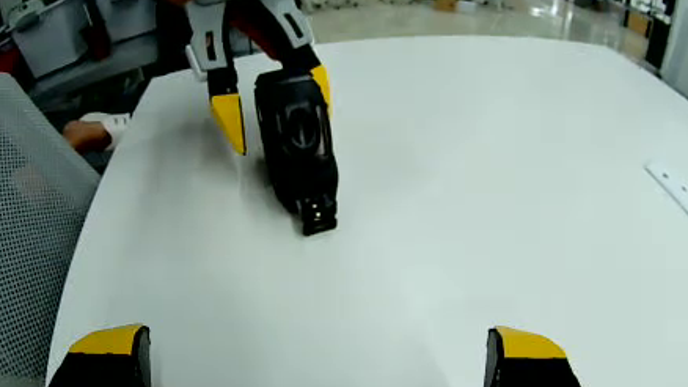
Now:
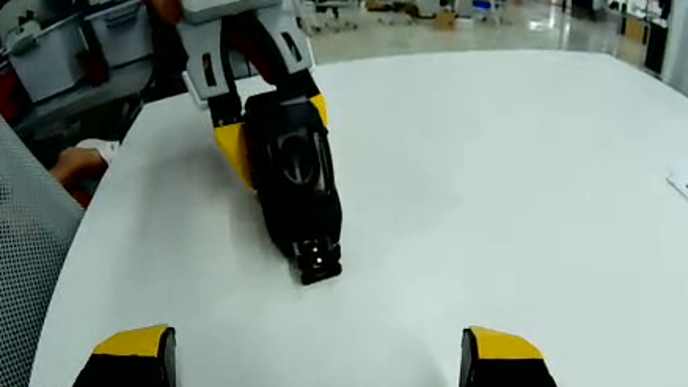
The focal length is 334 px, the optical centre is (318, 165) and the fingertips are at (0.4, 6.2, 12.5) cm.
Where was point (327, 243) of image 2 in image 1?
[325, 201]
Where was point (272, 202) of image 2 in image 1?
[278, 164]
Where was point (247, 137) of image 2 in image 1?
[258, 109]
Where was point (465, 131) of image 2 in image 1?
[457, 111]
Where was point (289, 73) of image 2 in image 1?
[293, 48]
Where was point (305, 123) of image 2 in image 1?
[308, 97]
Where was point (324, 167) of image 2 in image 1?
[324, 135]
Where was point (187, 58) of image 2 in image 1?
[192, 34]
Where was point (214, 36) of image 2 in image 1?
[218, 17]
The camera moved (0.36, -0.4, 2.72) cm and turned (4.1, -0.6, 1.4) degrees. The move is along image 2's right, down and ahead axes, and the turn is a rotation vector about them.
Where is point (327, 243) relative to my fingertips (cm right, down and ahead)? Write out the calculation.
Match in image 1: (325, 201)
Lens distortion: too large to triangulate
Depth by eye ≈ 19.3 cm
Right of the camera = (x - centre x) * depth / focal length = (327 - 318) * 19.3 / 334 = 0.5 cm
Down from the camera = (y - centre y) * depth / focal length = (243 - 165) * 19.3 / 334 = 4.5 cm
From the fingertips = (right, down, depth) - fingertips = (0.5, 4.5, 19.3) - (0.4, 6.2, 12.5) = (0.1, -1.7, 6.8) cm
Would the fingertips close on that exact spot? no
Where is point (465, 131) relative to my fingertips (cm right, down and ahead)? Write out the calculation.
Match in image 1: (457, 111)
Lens distortion: small
Without the rotation = (457, 111) rotated by (-4.1, 0.6, -1.4) degrees = (459, 132)
Parallax in x = 459 - 465 = -6 px, too small to triangulate
Depth by eye ≈ 31.9 cm
Right of the camera ≈ 15.2 cm
Down from the camera ≈ -3.5 cm
From the fingertips = (right, down, depth) - fingertips = (15.2, -3.5, 31.9) - (0.4, 6.2, 12.5) = (14.8, -9.7, 19.4) cm
Would the fingertips close on that exact spot? no
